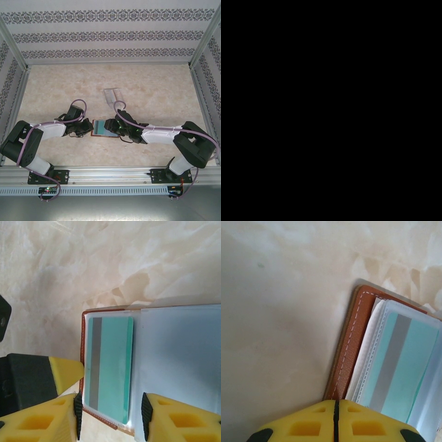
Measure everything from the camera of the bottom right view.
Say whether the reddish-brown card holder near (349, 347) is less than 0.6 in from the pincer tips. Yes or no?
no
